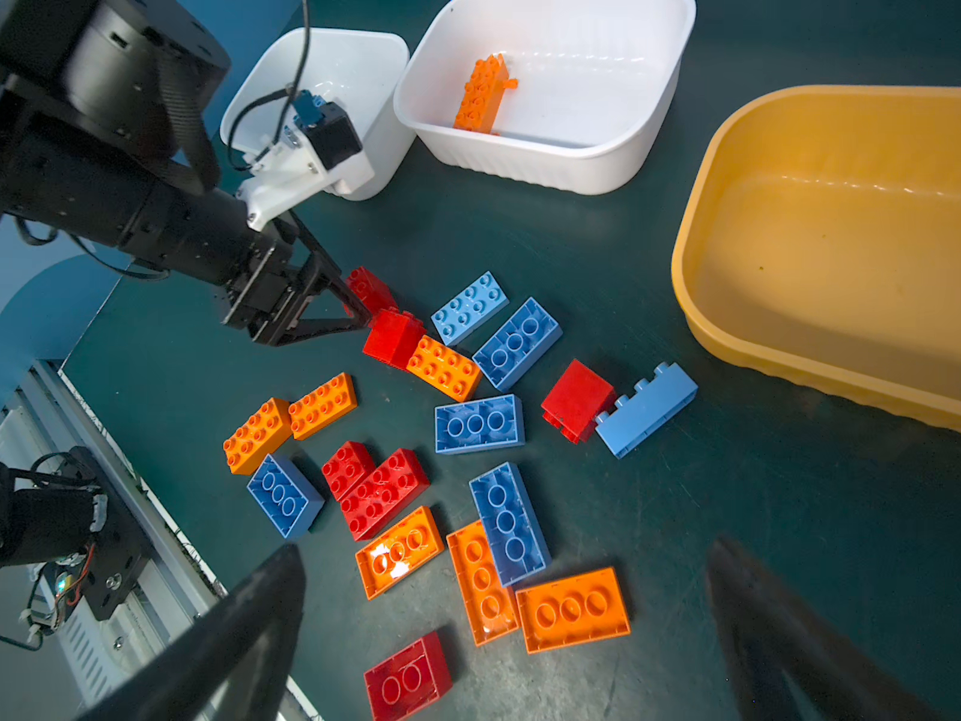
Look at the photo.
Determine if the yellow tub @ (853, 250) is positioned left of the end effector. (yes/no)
no
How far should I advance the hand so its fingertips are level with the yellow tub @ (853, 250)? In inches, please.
About 8.1 inches, forward only.
